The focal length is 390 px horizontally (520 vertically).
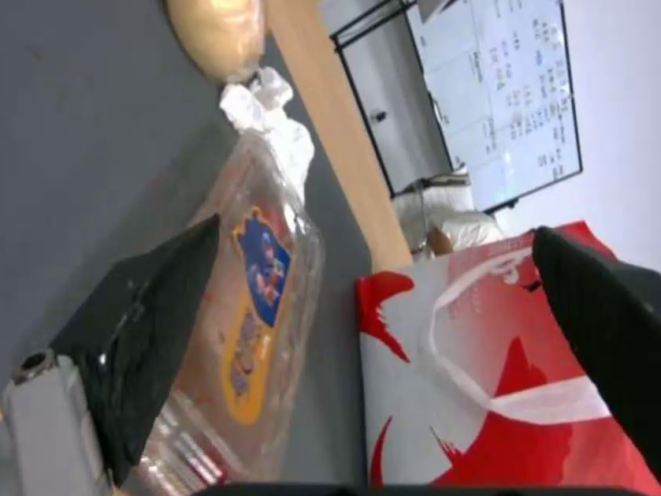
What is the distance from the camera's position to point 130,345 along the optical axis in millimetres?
78

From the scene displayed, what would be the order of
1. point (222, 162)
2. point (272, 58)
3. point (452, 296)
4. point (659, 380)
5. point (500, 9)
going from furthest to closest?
point (500, 9), point (272, 58), point (452, 296), point (222, 162), point (659, 380)

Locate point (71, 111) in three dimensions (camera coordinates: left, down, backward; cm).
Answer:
(13.3, -5.2, -19.8)

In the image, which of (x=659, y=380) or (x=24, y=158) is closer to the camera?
(x=659, y=380)

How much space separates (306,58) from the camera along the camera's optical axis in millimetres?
559

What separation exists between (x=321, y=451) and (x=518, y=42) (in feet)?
9.778

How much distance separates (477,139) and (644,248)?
1.630m

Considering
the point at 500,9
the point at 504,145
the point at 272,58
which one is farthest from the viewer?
the point at 504,145

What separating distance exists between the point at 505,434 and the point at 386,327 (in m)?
0.163

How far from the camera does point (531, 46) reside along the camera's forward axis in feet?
8.761

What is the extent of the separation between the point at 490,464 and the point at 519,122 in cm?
313.9

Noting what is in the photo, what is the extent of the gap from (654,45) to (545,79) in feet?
2.226

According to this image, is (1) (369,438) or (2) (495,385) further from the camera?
(1) (369,438)

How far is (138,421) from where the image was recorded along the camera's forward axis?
8.1 cm

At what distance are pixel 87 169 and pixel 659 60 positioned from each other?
3.494 metres

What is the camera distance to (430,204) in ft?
7.887

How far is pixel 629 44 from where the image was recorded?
2531 mm

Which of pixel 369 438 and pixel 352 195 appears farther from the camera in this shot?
pixel 352 195

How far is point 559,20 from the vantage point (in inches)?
99.51

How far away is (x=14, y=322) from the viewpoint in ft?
0.518

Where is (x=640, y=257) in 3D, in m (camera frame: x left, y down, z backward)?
(-2.700, 0.063, -3.197)

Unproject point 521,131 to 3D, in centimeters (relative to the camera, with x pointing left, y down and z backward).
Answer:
(-154.8, -71.0, -302.4)

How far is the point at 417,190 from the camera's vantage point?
2466mm
